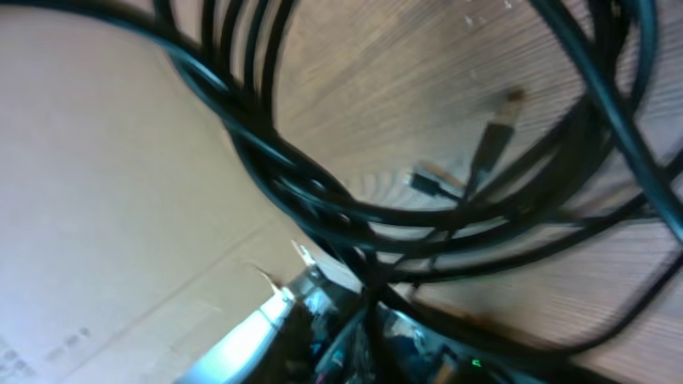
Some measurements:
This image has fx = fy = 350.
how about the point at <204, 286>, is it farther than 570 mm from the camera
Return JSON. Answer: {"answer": true}
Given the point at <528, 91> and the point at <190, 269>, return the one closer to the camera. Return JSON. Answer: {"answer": "point at <528, 91>"}
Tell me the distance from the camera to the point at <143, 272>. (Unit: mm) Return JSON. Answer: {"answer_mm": 725}
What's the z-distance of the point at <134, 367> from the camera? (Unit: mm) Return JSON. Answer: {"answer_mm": 708}
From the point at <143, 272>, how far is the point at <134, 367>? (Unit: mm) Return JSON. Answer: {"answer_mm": 194}
